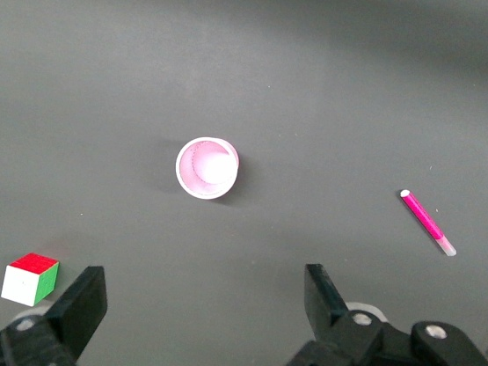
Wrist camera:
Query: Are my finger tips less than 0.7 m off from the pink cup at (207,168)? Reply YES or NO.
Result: YES
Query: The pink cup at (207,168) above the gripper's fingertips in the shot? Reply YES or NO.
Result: YES
